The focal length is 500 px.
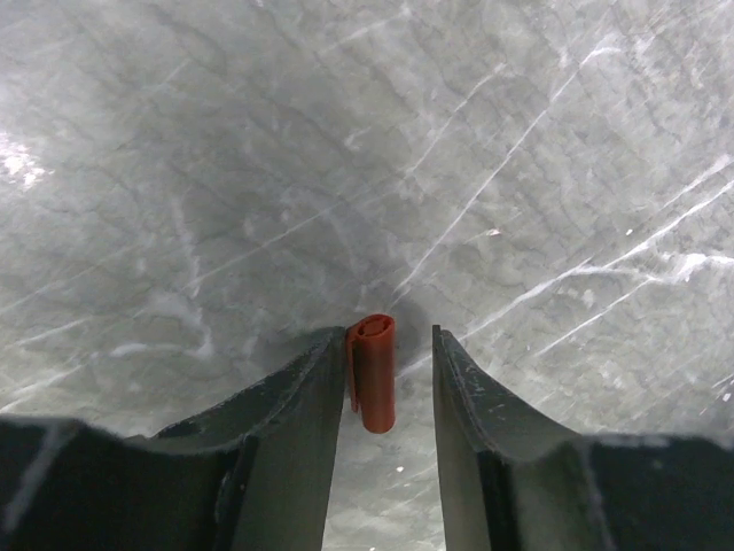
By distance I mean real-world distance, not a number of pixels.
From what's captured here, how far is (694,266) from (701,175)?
4.4 cm

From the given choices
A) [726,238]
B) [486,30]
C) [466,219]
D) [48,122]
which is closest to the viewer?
[48,122]

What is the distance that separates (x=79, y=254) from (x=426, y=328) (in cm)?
10.0

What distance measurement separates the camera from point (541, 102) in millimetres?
142

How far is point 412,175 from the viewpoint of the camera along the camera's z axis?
0.454 feet

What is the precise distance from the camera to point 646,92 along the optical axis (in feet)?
0.51

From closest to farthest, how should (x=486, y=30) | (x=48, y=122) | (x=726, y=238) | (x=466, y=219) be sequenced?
(x=48, y=122) < (x=486, y=30) < (x=466, y=219) < (x=726, y=238)

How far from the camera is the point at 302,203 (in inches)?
5.15

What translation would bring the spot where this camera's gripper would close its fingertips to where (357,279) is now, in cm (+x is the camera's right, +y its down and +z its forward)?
(-0.9, -1.7, -0.2)

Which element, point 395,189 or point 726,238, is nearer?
point 395,189

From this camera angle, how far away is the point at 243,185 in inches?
4.88

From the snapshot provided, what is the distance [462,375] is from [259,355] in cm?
6.9

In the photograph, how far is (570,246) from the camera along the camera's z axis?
172mm

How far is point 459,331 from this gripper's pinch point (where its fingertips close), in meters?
0.03

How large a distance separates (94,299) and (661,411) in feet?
0.85

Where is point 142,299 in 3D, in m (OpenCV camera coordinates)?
(-0.056, 0.006, 0.128)

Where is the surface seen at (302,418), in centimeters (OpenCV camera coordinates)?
(-1.2, 2.7, 9.4)

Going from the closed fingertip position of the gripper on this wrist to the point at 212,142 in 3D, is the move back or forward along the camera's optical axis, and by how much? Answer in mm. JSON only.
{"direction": "back", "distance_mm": 32}

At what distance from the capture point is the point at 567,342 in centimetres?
19.4

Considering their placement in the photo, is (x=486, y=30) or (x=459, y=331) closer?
(x=486, y=30)

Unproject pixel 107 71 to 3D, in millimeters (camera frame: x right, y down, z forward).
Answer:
(-53, -41, 105)

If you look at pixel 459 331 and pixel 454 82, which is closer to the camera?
pixel 454 82

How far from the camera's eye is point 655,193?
0.18 metres

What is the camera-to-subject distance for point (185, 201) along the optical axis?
4.76 inches

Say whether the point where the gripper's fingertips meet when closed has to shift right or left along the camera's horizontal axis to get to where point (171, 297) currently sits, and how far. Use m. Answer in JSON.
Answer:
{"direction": "left", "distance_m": 0.056}

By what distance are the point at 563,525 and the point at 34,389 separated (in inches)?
5.38
